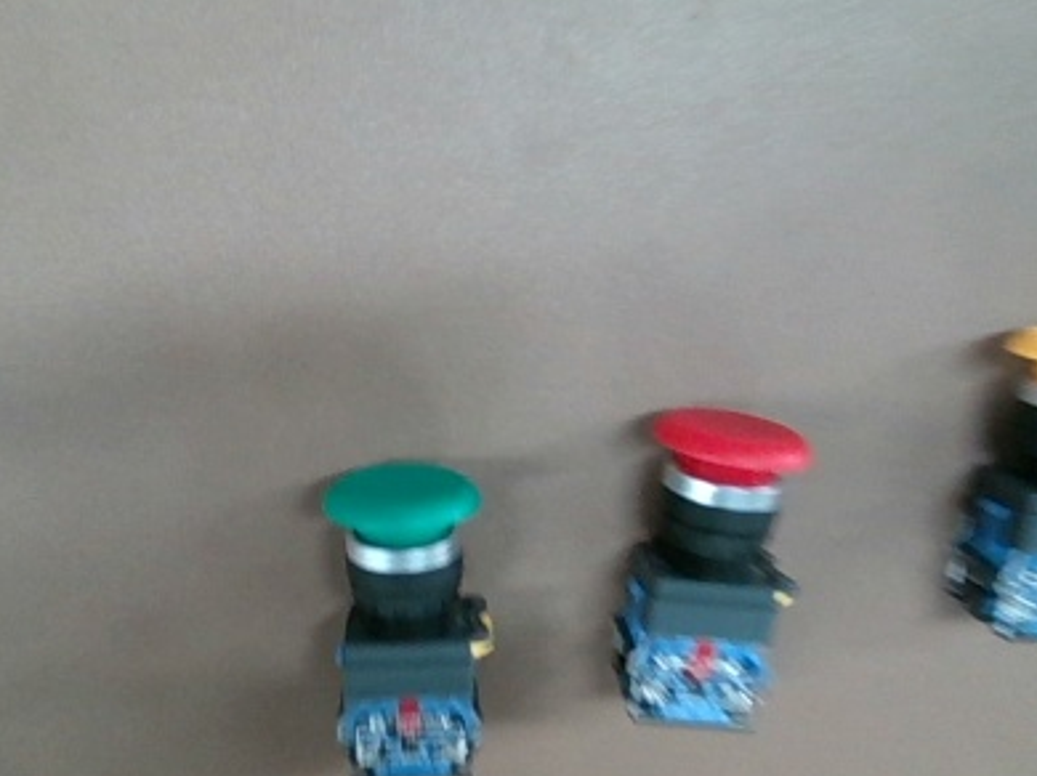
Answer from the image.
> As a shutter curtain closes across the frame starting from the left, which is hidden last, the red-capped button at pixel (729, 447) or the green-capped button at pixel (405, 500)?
the red-capped button
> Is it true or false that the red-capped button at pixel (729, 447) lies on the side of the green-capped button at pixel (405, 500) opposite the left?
true
